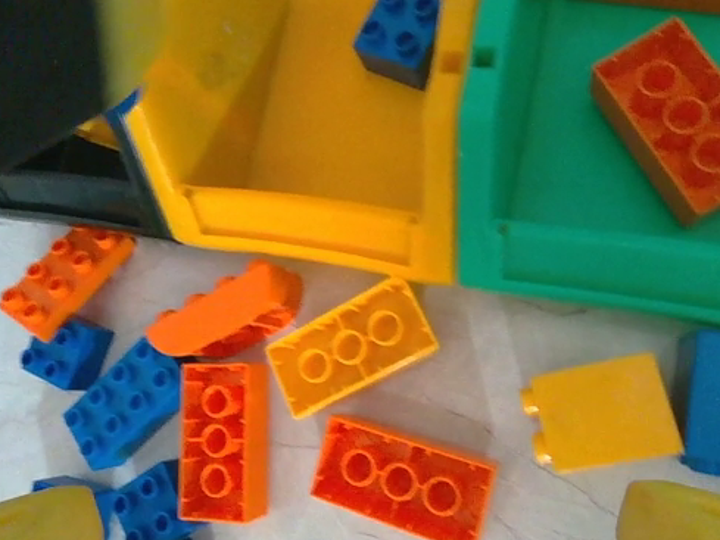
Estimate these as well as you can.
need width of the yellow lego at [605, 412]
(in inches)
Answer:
About 1.5 in.
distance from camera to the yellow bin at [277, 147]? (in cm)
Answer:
About 26.8 cm.
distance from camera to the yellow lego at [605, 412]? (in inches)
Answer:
About 7.1 in.
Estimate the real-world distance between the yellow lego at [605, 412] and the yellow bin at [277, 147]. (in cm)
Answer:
About 17.8 cm.
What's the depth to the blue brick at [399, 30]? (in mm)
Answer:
About 235 mm.
